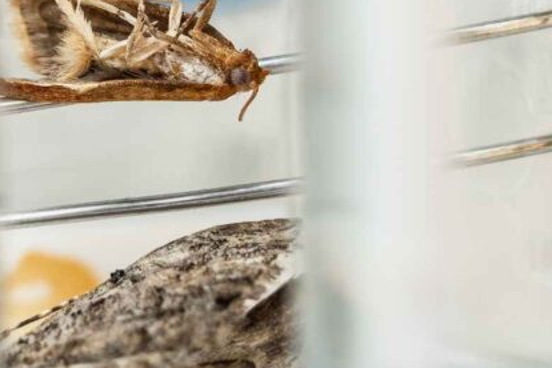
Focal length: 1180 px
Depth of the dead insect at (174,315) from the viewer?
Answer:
0.050 m
